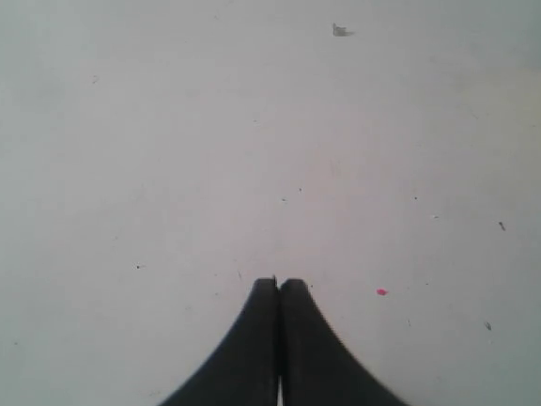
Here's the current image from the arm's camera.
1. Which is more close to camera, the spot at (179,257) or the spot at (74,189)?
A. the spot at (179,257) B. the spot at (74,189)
A
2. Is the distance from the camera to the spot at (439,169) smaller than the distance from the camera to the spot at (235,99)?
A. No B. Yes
B
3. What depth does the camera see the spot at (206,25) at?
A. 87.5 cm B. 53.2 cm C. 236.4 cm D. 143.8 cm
B
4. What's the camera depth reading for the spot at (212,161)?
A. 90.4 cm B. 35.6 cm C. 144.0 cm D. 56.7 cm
B
